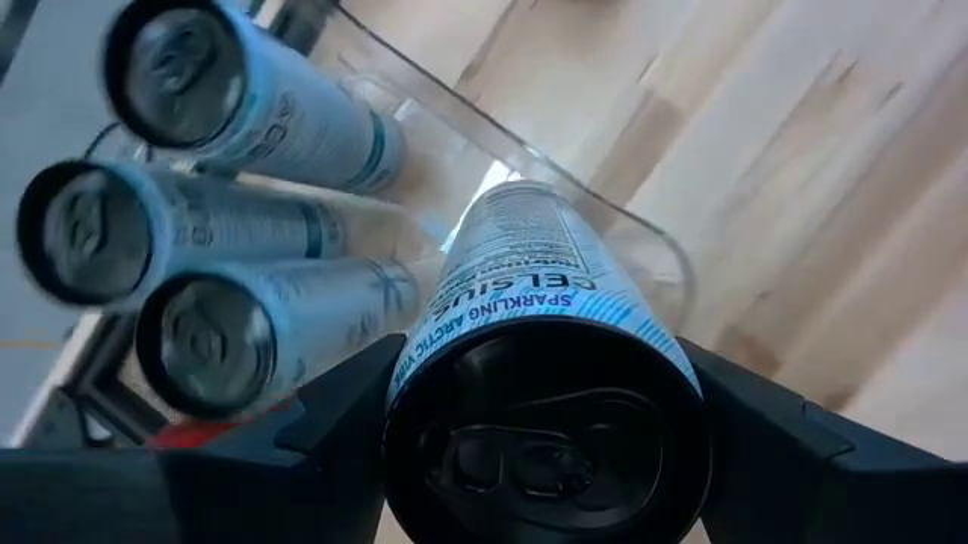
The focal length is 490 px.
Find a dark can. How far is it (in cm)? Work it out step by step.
Pixel: (546, 437)
Edges: (398, 361), (688, 361)
Size in pixels = 688 - 398 = 290 px
Physical size ~ 4.8 cm
Depth = focal length * physical size / size in pixels = 490 * 4.8 / 290 = 8.1 cm
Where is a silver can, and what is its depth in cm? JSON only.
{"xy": [123, 224], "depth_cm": 17.0}
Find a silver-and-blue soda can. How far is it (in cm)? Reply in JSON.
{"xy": [247, 327], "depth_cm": 16.7}
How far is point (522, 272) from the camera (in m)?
0.092
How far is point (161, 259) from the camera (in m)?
0.172
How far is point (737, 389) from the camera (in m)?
0.079
